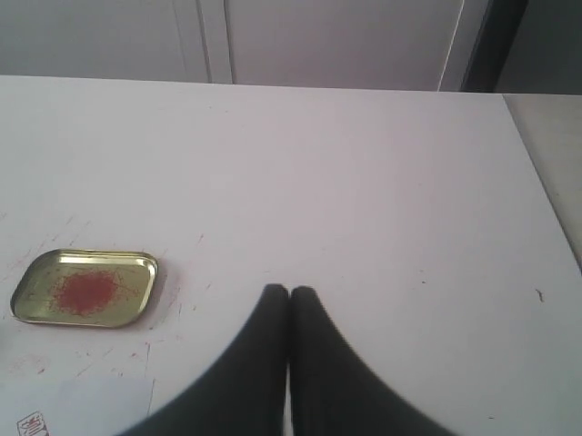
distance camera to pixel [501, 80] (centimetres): 80
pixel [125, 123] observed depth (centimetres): 65
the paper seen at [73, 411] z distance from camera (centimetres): 38
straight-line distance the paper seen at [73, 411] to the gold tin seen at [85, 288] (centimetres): 12
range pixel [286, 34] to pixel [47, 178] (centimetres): 44
